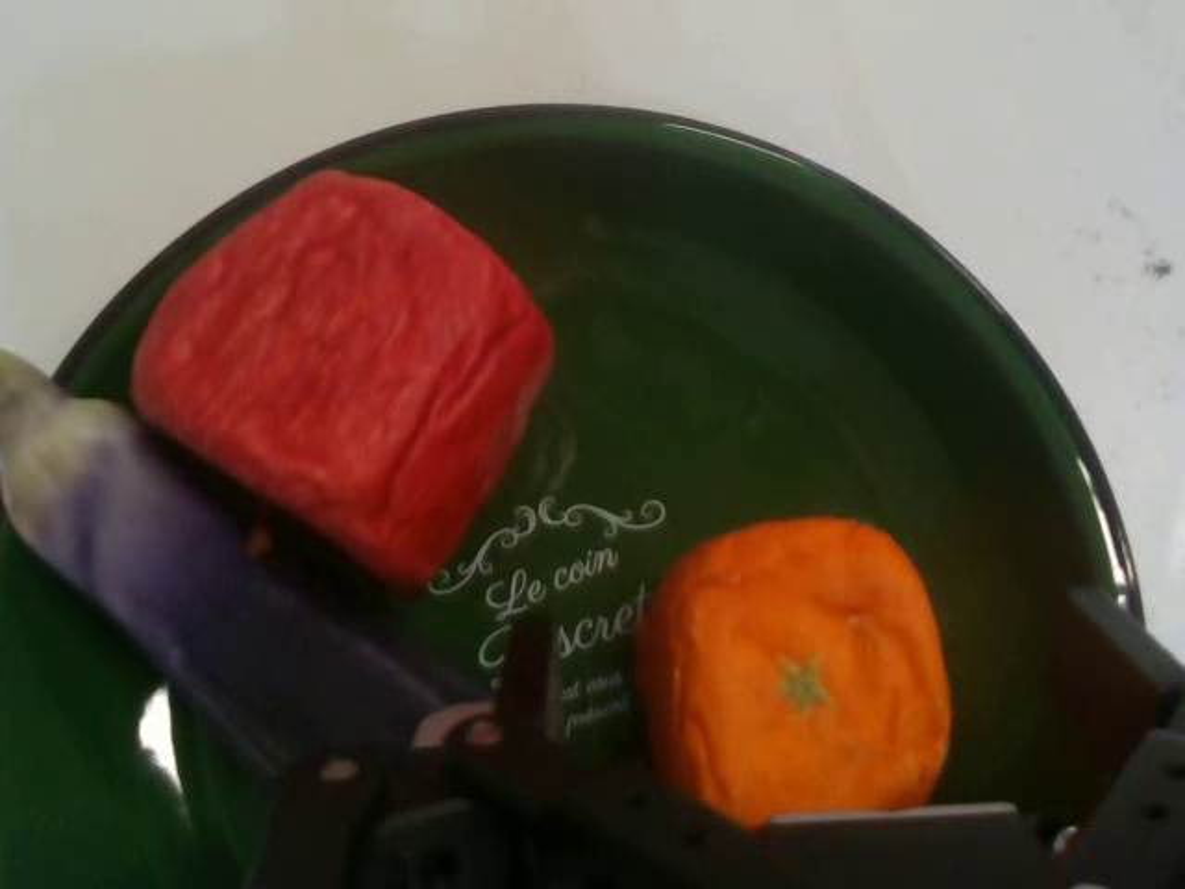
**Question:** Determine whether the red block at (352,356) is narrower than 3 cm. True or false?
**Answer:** false

